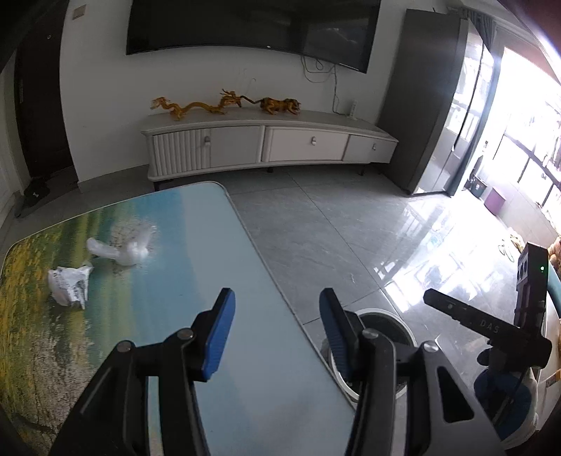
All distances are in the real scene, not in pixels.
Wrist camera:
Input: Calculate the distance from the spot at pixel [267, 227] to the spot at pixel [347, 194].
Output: Roughly 66.6 centimeters
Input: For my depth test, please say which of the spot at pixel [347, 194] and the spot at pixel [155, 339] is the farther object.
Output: The spot at pixel [347, 194]
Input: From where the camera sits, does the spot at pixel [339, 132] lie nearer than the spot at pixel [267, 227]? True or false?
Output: False
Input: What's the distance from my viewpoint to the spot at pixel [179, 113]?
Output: Roughly 88.4 centimeters
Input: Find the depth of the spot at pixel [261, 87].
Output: Roughly 110.0 centimeters
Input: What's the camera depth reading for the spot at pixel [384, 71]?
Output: Roughly 125.5 centimeters
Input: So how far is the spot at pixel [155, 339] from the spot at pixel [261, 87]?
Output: Roughly 137.5 centimeters
